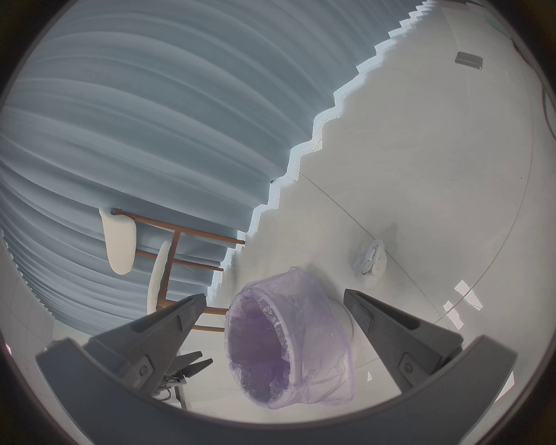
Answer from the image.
<question>For this image, determine the depth of the spot at (154, 220). Give it in mm. Roughly is fine. Say it as you would aloud.</question>
<answer>Five hundred ninety-four millimetres.</answer>
<question>Let me know whether the spot at (360, 350) is farther from the camera than 120 millimetres.</question>
<answer>Yes.</answer>
<question>Check: the spot at (363, 236) nearer than 890 millimetres to camera?</question>
<answer>Yes.</answer>
<question>camera to the spot at (291, 207) longer than camera to the spot at (365, 350)?</question>
<answer>Yes.</answer>
<question>How far does the spot at (277, 197) lie from the point of view of this shot? Give it in mm. Roughly is fine. Say it as you would aloud.</question>
<answer>Seven hundred thirty-five millimetres.</answer>
